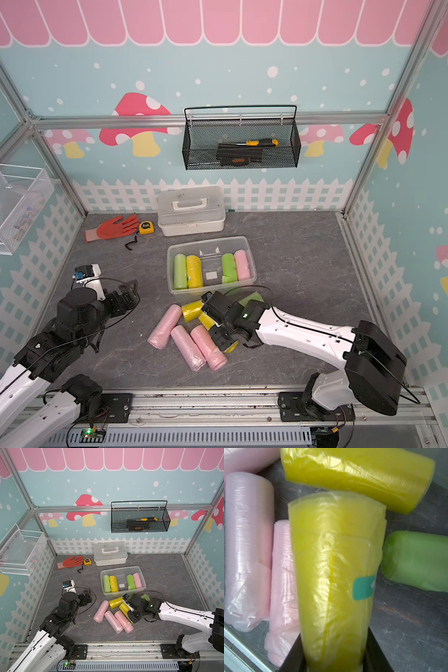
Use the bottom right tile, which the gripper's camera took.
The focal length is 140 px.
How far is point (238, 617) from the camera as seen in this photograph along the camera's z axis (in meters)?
0.13

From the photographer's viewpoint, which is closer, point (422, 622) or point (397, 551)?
point (397, 551)

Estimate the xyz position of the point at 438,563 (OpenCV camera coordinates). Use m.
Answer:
(0.089, 0.002, 0.123)

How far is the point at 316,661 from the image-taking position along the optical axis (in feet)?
0.23

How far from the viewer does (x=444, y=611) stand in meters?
0.17

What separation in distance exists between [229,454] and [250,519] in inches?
2.44

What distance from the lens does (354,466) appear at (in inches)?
4.60

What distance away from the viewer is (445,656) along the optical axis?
174mm

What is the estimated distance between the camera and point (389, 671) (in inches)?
2.06

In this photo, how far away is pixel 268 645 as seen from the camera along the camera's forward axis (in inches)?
5.23

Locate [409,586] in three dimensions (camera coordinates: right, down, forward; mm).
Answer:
(88, 30, 169)

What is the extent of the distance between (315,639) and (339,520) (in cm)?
5.4

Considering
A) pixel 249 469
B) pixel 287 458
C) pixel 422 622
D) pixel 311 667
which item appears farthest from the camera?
pixel 422 622

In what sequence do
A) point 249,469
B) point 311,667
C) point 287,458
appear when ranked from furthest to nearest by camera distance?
1. point 249,469
2. point 287,458
3. point 311,667

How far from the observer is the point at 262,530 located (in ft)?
0.44

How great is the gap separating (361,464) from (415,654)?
20.7 cm

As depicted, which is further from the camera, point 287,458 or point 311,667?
point 287,458

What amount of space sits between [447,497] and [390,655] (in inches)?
7.34

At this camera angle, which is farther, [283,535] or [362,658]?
[283,535]

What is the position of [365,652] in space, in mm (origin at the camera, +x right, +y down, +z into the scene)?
(14, 40, 66)

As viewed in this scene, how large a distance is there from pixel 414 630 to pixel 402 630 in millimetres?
14

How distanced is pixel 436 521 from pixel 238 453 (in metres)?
0.22

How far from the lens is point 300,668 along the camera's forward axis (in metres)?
0.06
